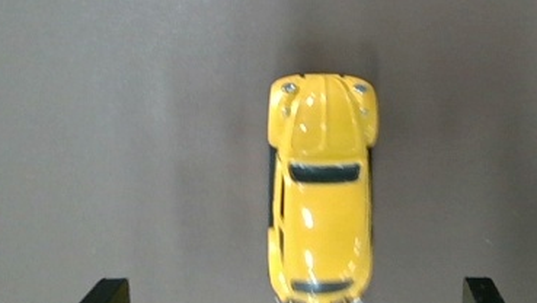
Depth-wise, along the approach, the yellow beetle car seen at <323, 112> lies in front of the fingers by 2.8 inches.
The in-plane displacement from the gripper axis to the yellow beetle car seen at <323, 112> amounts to 0.2 inches to the right and 1.6 inches up.
